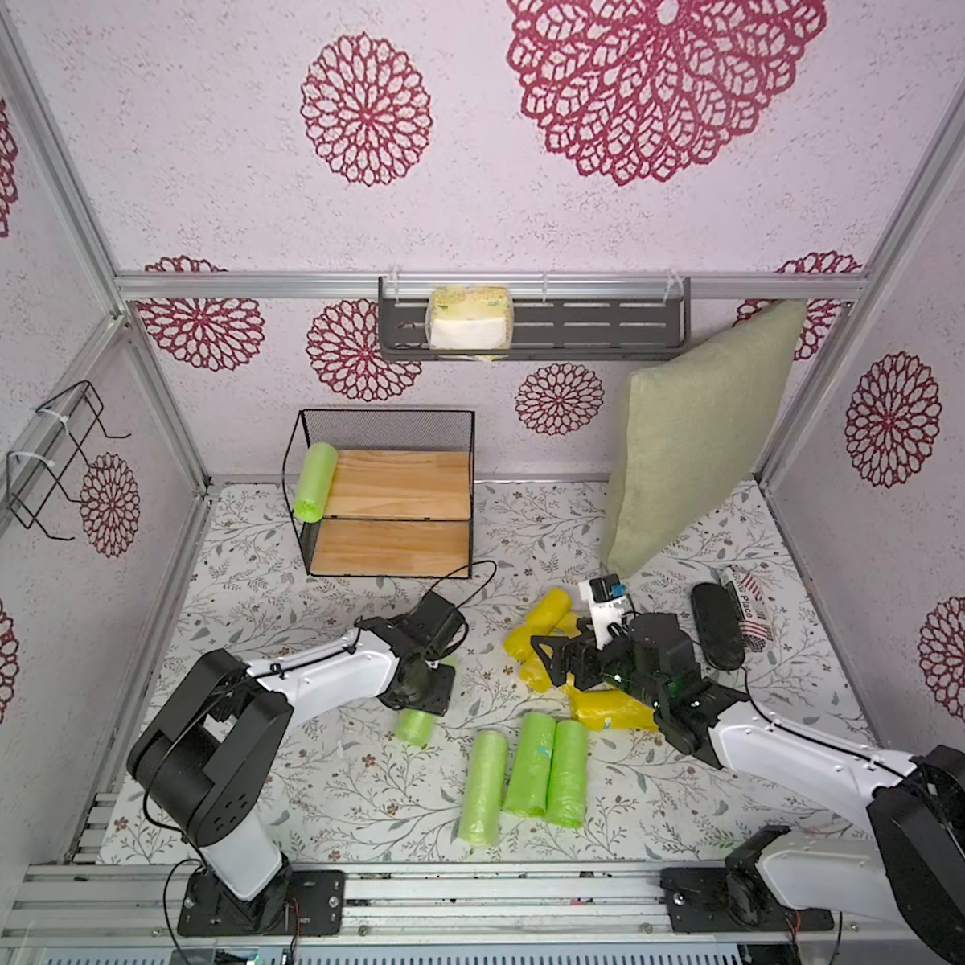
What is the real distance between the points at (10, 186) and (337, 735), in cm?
84.1
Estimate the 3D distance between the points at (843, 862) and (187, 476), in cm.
121.3
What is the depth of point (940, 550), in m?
0.847
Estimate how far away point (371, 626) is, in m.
0.676
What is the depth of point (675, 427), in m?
0.858
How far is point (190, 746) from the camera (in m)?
0.483
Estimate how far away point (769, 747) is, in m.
0.562
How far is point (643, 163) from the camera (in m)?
0.833
